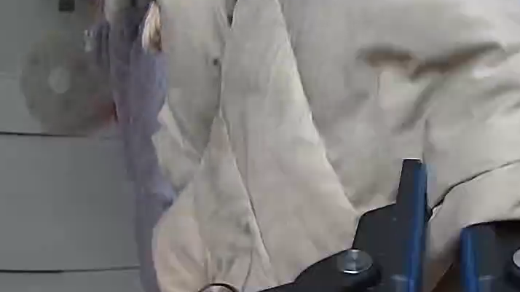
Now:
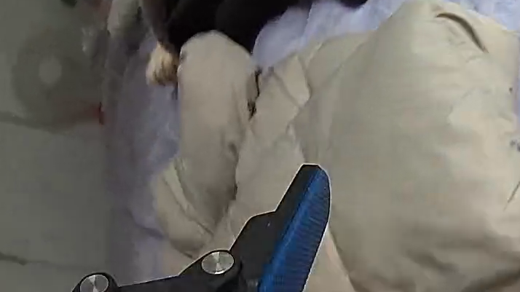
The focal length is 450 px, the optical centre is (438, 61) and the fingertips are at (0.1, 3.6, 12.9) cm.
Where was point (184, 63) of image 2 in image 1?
out of view
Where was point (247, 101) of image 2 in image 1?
[226, 13]
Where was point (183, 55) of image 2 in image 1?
out of view
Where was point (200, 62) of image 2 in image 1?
out of view
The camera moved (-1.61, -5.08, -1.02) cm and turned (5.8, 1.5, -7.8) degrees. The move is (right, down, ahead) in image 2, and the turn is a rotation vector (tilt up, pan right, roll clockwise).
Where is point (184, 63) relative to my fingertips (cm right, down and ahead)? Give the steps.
In image 1: out of view, so can't triangulate
Depth by eye: about 28.3 cm
Right of the camera: about -18.0 cm
Down from the camera: about 0.2 cm
Offset = (right, down, depth) - fingertips = (-18.0, 0.2, 28.3) - (0.1, 3.6, 12.9) = (-18.1, -3.4, 15.4) cm
If I closed now, would that point be between the fingertips? no
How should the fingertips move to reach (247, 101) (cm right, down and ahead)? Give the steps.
In image 1: (226, 13)
Lens distortion: too large to triangulate
Depth by eye: about 29.2 cm
Right of the camera: about -13.3 cm
Down from the camera: about 2.8 cm
Offset = (right, down, depth) - fingertips = (-13.3, 2.8, 29.2) - (0.1, 3.6, 12.9) = (-13.4, -0.8, 16.3) cm
If I closed now, would that point be between the fingertips? no
